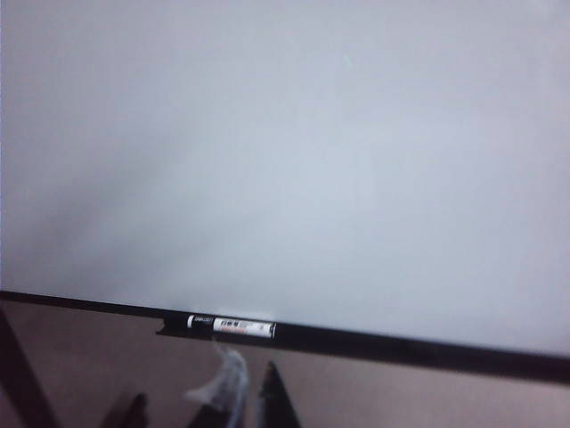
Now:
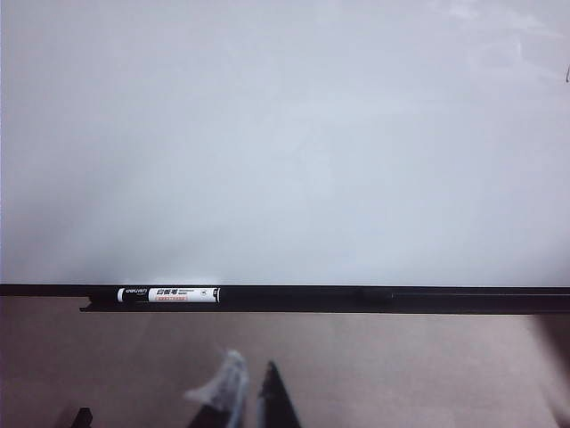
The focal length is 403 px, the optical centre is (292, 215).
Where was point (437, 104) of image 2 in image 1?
[494, 188]
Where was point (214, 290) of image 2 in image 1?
[270, 326]
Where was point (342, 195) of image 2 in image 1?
[395, 257]
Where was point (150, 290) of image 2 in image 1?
[216, 320]
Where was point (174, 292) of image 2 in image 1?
[235, 324]
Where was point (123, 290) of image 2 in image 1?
[192, 317]
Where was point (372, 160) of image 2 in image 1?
[426, 229]
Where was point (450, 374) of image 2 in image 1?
[491, 402]
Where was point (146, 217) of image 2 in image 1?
[216, 257]
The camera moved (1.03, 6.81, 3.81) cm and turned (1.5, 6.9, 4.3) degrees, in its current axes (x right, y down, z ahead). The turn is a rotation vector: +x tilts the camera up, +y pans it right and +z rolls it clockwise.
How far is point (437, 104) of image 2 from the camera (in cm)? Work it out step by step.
Match in image 1: (494, 188)
Lens distortion: small
Without the rotation = (494, 188) rotated by (-1.5, -6.9, -4.3) degrees = (434, 187)
Disparity in y = 187 − 104 = 83 px
Pixels from centre = 187 − 215 = -28 px
Depth = (focal length × move down − pixels from centre × move ahead) / disparity = (403 × 6.81 − (-28) × 3.81) / 83 = (2744.43 − (-106.68)) / 83 = 2851.11 / 83 = 34.4 cm
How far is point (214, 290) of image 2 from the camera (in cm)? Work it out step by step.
Match in image 1: (270, 326)
Lens distortion: small
Without the rotation = (270, 326) rotated by (-1.5, -6.9, -4.3) degrees = (229, 342)
Disparity in y = 342 − 290 = 52 px
Pixels from centre = 342 − 215 = 127 px
Depth = (focal length × move down − pixels from centre × move ahead) / disparity = (403 × 6.81 − 127 × 3.81) / 52 = (2744.43 − 483.87) / 52 = 2260.56 / 52 = 43.5 cm
